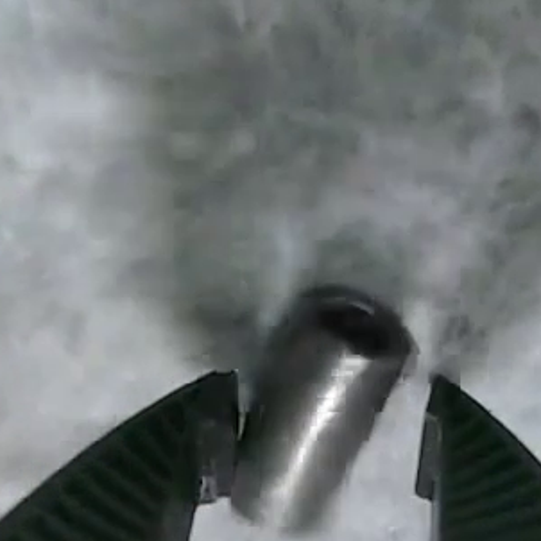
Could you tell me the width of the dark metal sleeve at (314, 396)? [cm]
It's about 1.9 cm across.
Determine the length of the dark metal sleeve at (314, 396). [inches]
It comes to about 1.5 in.
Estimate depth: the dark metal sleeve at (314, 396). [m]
About 0.112 m.
